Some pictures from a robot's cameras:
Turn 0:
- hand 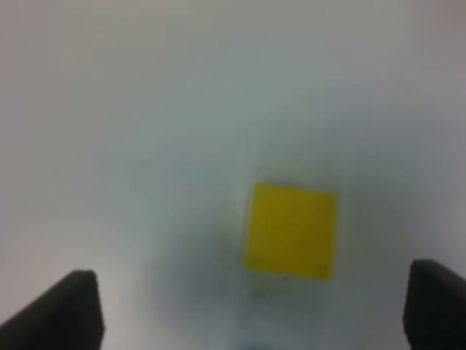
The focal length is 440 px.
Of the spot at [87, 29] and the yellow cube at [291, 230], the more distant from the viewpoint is the spot at [87, 29].
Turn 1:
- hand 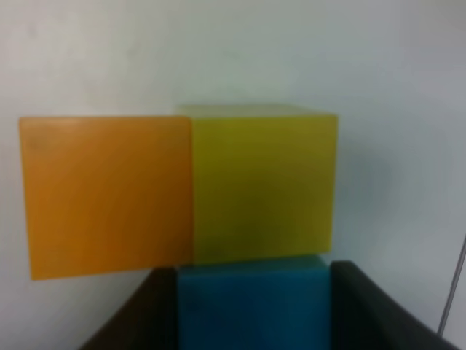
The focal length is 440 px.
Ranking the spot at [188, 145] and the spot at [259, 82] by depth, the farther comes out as the spot at [259, 82].
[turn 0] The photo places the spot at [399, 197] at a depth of 24.8 cm.
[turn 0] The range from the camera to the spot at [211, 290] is 23.4 cm.
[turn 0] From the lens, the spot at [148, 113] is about 24.9 cm away.
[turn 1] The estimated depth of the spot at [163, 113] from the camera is 14.7 cm.
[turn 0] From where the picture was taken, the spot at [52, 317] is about 10.3 cm away.
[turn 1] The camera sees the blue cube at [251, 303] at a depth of 11.7 cm.
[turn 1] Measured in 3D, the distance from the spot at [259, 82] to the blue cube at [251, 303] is 7.4 cm.
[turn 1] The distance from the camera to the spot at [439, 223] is 17.7 cm.
